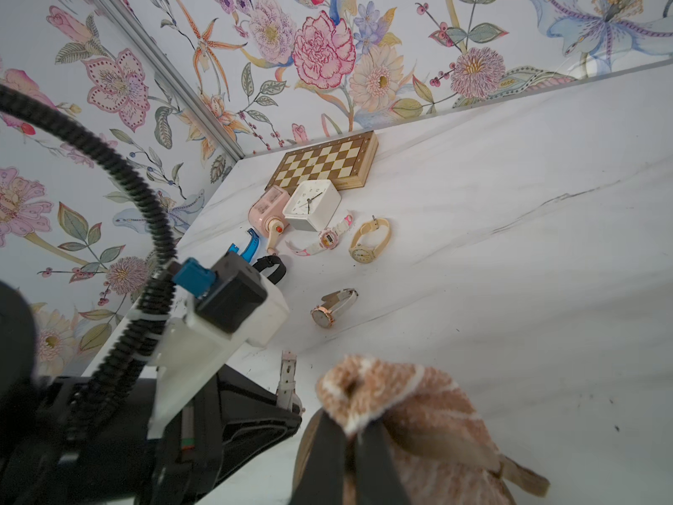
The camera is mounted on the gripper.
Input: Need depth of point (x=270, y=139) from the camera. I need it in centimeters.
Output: 84.5
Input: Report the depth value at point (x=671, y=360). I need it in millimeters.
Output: 212
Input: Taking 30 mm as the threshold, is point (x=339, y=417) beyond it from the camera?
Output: Yes
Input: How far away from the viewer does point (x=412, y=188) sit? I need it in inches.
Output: 17.8
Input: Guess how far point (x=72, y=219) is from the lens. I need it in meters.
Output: 0.657
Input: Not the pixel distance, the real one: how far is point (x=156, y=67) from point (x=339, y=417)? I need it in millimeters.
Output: 978
